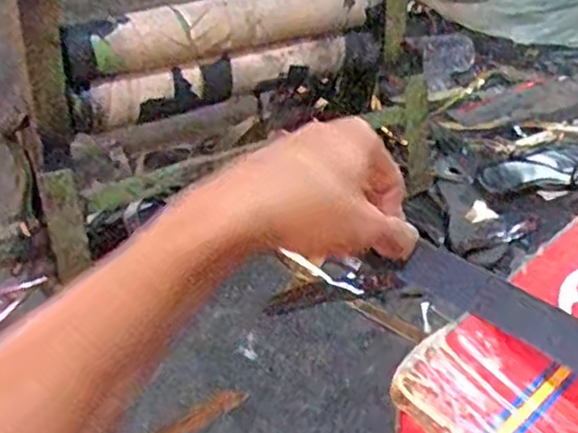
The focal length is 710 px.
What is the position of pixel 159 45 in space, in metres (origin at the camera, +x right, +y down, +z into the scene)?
(-0.174, -0.233, 0.972)

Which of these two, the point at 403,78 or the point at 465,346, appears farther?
the point at 403,78

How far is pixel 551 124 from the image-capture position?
4.697ft

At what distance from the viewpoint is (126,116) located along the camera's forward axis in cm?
102.3

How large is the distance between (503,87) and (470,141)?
30.1 centimetres

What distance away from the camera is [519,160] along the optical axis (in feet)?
4.157

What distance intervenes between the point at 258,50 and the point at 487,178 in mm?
470

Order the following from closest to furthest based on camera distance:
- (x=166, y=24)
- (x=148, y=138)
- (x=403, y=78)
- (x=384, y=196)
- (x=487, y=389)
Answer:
(x=487, y=389) < (x=384, y=196) < (x=166, y=24) < (x=148, y=138) < (x=403, y=78)

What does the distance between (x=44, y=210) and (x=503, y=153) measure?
80.3 cm

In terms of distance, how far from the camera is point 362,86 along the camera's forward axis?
1146 mm

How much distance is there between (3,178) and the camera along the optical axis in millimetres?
986

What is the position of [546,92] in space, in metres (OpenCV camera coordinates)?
(0.582, -0.282, 1.556)

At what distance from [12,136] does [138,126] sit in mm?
186

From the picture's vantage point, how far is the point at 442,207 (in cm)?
118.6

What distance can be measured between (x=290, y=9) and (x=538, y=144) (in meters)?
0.594

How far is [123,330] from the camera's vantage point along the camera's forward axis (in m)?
0.348

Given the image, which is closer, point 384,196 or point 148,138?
point 384,196

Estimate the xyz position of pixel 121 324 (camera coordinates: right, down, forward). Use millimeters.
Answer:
(-80, 52, 346)

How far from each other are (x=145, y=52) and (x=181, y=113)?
0.125 metres

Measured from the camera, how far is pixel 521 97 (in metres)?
1.531

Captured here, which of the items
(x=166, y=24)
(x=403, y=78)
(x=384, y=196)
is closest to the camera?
(x=384, y=196)

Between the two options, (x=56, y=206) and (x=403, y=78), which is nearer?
(x=56, y=206)

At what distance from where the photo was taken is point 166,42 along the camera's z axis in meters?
0.973
